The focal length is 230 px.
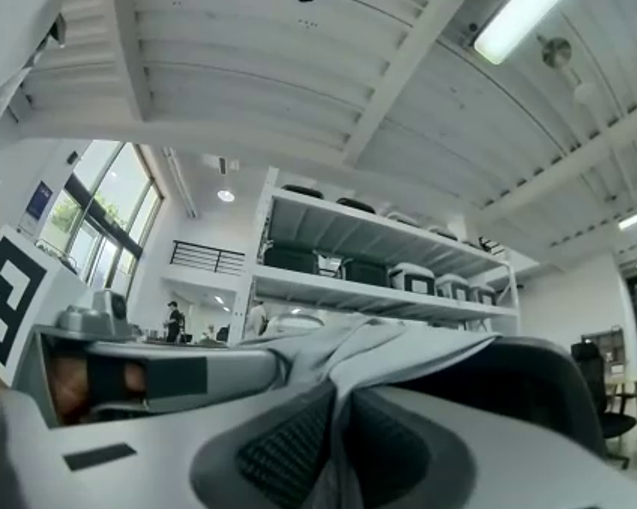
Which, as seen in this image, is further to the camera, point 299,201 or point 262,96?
point 262,96

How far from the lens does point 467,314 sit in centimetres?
144.2

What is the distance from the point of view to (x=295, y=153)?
6.164 feet

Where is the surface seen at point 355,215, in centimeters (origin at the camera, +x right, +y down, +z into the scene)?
(19.9, -21.6, 122.3)

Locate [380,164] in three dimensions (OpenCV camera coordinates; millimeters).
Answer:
(612, -913, 2148)

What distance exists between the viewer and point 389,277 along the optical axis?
1.342 metres

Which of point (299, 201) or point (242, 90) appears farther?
point (242, 90)

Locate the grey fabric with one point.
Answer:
(332, 458)

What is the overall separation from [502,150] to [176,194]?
7486 mm

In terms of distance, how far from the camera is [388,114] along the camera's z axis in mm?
1662

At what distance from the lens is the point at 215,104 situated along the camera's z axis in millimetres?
1700

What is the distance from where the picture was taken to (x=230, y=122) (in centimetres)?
184.4

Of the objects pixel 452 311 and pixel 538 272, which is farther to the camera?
pixel 538 272

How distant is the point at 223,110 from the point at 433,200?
7.312 ft

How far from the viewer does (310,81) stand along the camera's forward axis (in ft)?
4.907

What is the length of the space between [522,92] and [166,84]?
284.5cm

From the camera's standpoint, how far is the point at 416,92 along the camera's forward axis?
142.9 cm

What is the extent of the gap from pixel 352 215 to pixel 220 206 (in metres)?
6.808
